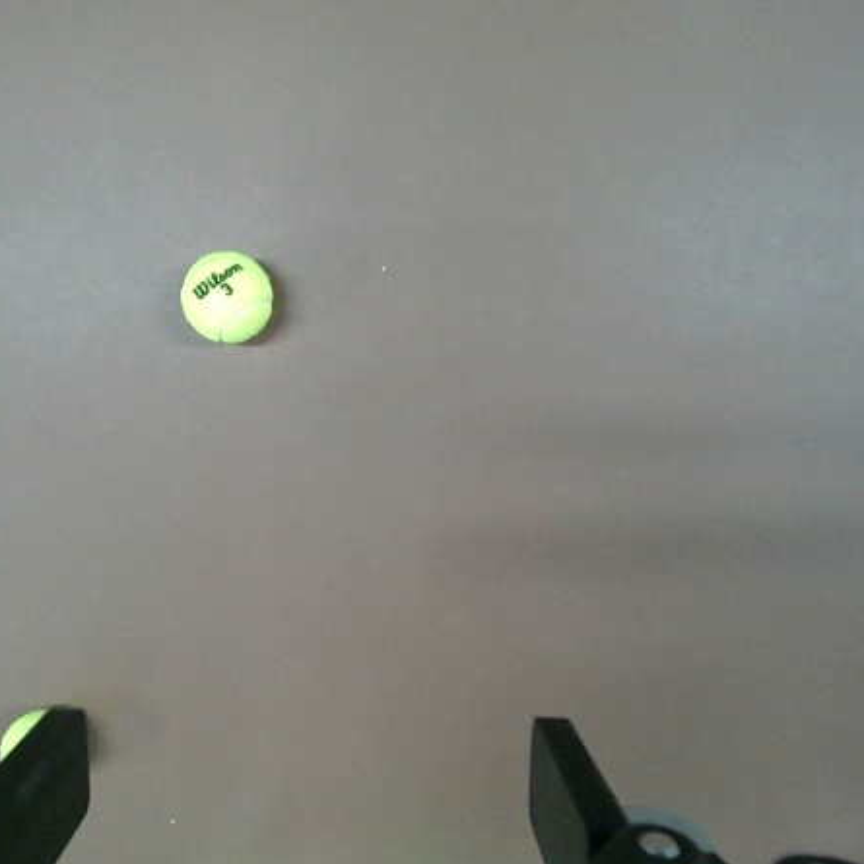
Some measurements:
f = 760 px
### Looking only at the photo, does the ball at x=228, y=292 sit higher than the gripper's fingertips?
yes

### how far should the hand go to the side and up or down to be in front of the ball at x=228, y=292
8.3 centimeters left, then 16.0 centimeters up

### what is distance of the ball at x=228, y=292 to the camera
54.1 centimeters

